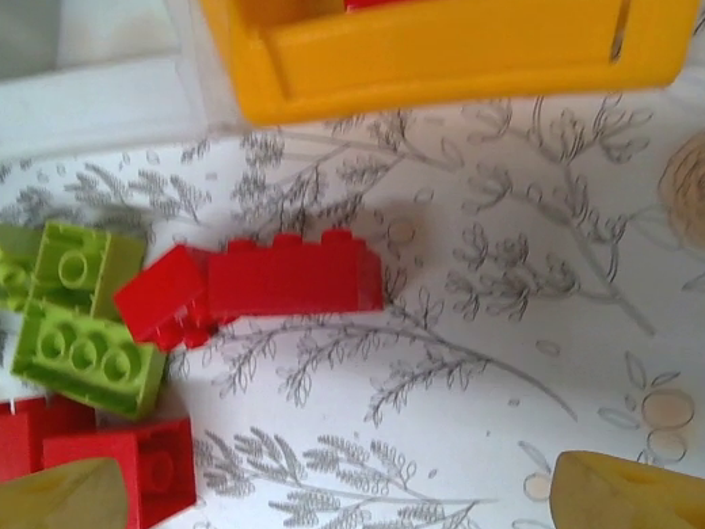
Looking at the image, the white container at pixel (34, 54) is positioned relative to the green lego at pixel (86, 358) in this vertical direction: up.
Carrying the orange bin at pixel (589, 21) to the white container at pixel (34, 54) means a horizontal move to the left in the frame.
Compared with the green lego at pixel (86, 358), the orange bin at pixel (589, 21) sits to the right in the photo.
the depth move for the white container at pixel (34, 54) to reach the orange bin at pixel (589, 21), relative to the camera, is closer
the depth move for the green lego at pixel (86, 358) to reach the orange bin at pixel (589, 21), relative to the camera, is closer
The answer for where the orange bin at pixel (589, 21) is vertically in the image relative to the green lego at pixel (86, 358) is up.
